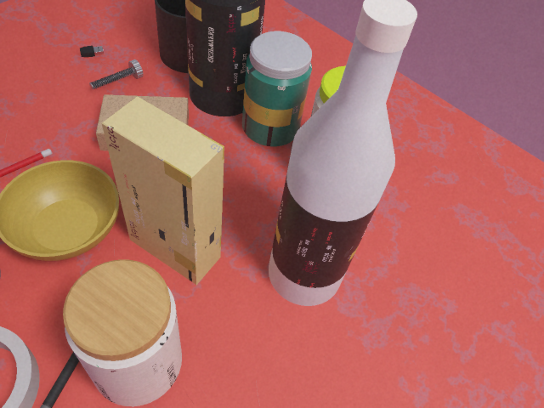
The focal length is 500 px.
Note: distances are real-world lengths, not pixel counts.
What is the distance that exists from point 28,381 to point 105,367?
112 mm

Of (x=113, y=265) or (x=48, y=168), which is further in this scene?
(x=48, y=168)

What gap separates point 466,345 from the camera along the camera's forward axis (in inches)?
19.01

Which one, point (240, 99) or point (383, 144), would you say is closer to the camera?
point (383, 144)

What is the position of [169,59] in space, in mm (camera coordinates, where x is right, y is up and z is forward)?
(-137, 193, 665)

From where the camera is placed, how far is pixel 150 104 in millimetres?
393

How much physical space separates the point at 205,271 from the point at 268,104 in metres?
0.196

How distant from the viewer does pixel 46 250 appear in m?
0.490

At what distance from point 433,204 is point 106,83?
0.430 m

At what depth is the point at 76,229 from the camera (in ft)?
1.675

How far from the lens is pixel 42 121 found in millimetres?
597

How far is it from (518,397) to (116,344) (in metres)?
0.366

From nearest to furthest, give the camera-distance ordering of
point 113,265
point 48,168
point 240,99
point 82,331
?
point 82,331
point 113,265
point 48,168
point 240,99

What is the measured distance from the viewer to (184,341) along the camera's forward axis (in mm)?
457

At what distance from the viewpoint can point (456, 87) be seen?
1945 millimetres

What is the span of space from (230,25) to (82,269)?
11.58 inches

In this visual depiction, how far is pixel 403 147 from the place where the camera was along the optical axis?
0.633 m

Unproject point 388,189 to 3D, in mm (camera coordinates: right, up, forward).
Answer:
(138, 17, 589)

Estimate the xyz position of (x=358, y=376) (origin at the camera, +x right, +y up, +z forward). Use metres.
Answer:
(0.079, -0.158, 0.454)

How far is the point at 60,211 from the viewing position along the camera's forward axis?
521 mm

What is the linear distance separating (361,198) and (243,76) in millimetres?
299

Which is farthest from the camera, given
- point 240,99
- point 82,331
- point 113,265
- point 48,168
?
point 240,99
